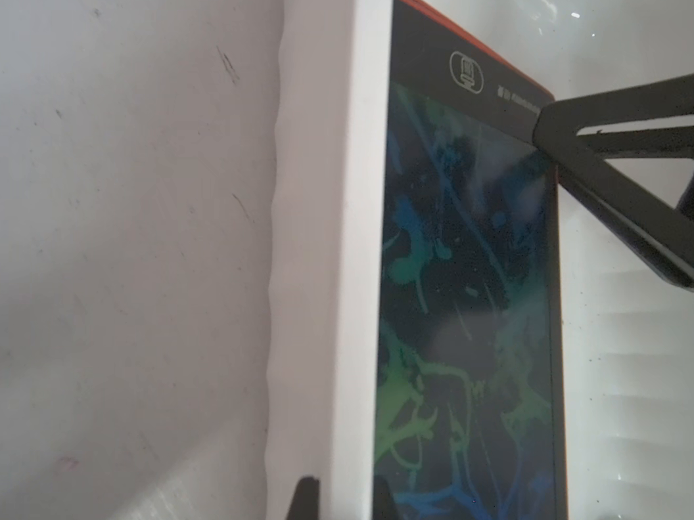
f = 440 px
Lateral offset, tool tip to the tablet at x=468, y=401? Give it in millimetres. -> About 51 millimetres right, I think.
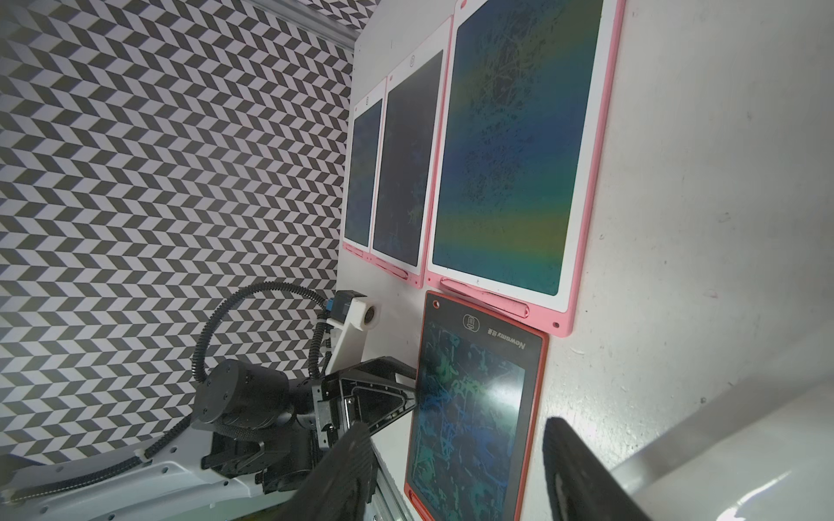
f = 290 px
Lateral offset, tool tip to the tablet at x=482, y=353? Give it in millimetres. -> About 46 millimetres right, I think.
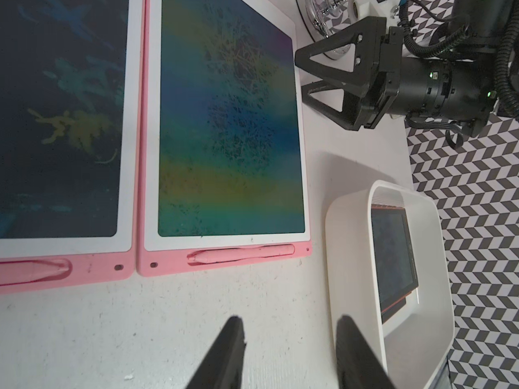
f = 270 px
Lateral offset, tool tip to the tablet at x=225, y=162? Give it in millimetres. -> About 42 millimetres left, I think.
